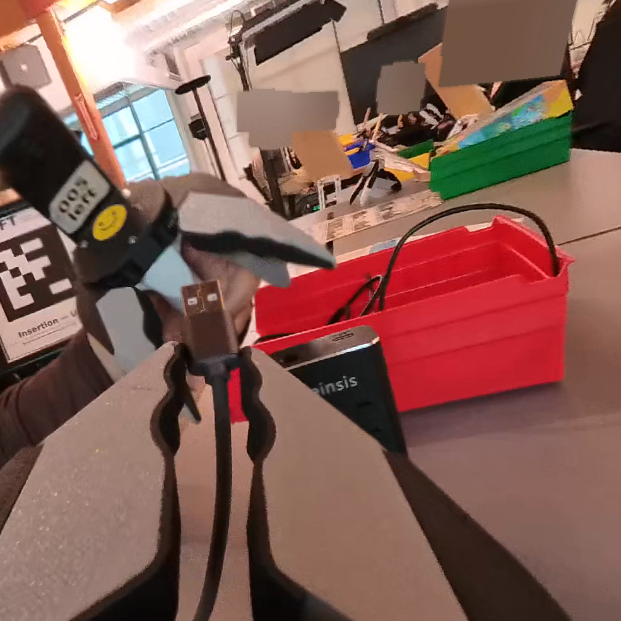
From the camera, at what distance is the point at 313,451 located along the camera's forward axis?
9.3 cm

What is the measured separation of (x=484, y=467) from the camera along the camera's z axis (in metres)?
0.378

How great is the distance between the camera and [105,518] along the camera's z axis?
71 mm

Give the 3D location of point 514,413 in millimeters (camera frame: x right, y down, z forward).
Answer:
(158, 88, 435)

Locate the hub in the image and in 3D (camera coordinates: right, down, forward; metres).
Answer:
(348, 382), at (0.014, 0.032, 0.217)

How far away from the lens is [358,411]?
0.727ft

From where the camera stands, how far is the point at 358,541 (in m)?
0.074

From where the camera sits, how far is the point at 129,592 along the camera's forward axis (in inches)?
2.34

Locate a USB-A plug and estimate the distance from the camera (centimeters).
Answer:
(202, 313), 13.8 centimeters

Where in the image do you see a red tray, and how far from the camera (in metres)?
(462, 317), 0.432 metres

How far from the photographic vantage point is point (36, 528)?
0.067 metres

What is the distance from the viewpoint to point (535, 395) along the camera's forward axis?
0.452 meters

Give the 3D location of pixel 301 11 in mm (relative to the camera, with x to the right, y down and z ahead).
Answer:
(-56, -881, 1757)
